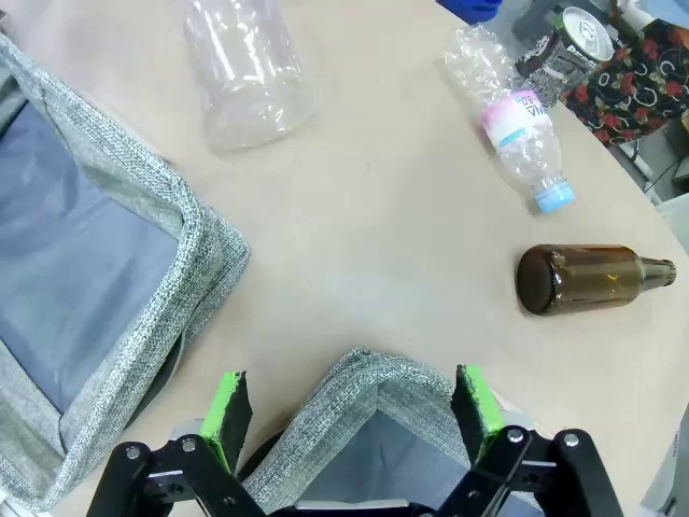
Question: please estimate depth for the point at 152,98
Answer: 27.1 centimetres

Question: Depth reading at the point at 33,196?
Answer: 23.7 centimetres

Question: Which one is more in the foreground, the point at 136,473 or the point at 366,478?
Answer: The point at 136,473

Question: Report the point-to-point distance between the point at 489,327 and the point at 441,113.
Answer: 18.3 centimetres

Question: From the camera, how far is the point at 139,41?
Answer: 27.6 centimetres

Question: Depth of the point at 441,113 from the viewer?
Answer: 30.7 centimetres

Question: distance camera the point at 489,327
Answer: 28.3 centimetres

